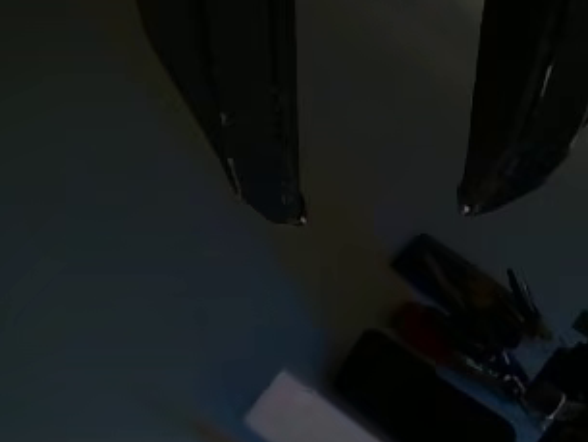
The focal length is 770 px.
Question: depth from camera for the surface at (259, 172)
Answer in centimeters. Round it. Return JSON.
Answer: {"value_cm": 9}

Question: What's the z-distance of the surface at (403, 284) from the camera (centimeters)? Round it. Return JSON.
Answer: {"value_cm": 53}

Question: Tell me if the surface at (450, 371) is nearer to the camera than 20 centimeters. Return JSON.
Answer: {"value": false}

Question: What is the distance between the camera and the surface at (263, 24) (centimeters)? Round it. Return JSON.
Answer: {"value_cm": 8}

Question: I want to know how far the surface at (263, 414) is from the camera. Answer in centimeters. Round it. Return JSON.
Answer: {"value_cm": 37}

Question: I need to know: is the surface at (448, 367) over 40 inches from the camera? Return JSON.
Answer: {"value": false}

